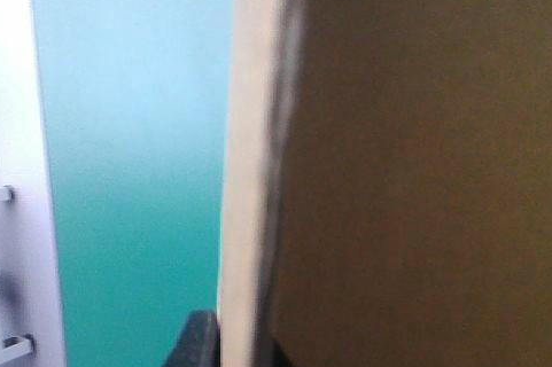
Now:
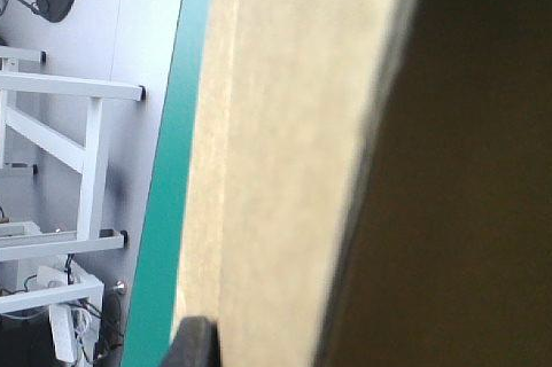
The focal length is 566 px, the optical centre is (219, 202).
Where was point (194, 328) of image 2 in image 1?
on the gripper
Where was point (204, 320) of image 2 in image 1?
on the gripper
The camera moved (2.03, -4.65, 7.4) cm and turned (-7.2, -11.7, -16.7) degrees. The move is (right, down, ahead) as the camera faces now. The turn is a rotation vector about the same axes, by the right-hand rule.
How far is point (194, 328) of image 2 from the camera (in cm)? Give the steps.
Match in image 1: it moves with the camera, so can't triangulate
Estimated depth ≈ 10.6 cm
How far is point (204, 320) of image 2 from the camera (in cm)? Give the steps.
Match in image 1: it moves with the camera, so can't triangulate
Estimated depth ≈ 11.0 cm
